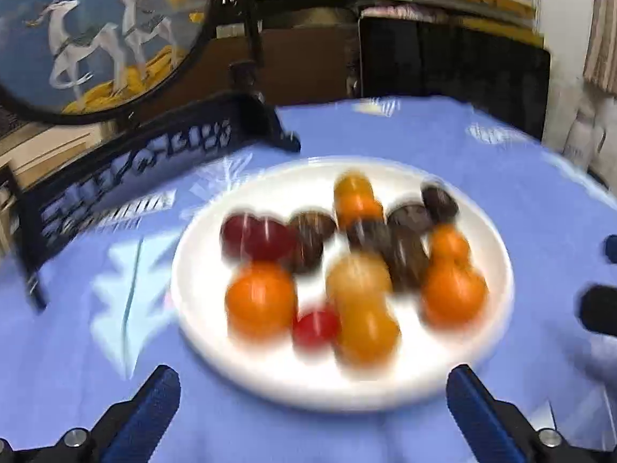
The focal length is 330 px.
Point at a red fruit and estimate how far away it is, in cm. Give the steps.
Pixel: (315, 330)
Endpoints: (292, 337), (339, 321)
Size in the image = sqrt((339 - 292)^2 + (337 - 321)^2) = 50 px
Actual size ≈ 3.0 cm
Depth = focal length * actual size / size in the image = 330 * 3.0 / 50 = 19.8 cm
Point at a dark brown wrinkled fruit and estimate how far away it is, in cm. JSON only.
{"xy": [443, 209], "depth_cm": 26.4}
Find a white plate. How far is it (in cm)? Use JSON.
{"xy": [342, 388], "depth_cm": 15.9}
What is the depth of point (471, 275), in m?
0.194
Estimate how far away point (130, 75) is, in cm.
28.0
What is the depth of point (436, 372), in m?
0.161
